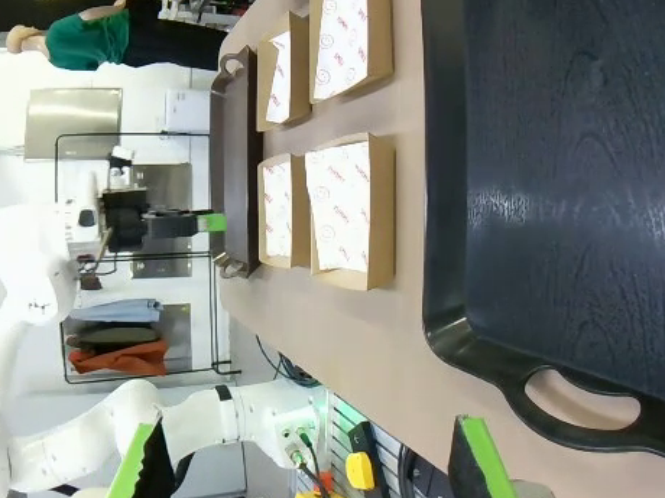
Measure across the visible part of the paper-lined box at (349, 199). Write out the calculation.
Actual size ~ 14.8 cm
Edge pixels: (349, 137), (349, 287)
Apparent size = 287 - 137 = 150 px
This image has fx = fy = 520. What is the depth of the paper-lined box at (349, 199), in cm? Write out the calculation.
Depth = focal length * actual size / apparent size = 520 * 14.8 / 150 = 51.3 cm
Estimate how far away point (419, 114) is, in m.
0.415
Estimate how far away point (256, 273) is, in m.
0.864
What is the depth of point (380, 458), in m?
0.796
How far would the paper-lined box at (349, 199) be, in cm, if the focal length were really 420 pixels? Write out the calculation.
Depth = focal length * actual size / apparent size = 420 * 14.8 / 150 = 41.4 cm
